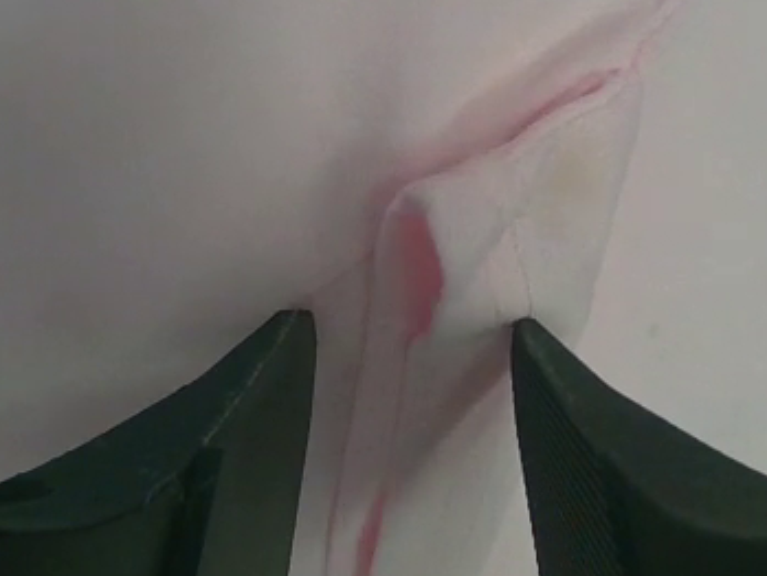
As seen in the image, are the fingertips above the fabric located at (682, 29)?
no
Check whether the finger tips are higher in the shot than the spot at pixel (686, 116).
no
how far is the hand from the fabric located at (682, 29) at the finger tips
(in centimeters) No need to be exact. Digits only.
8
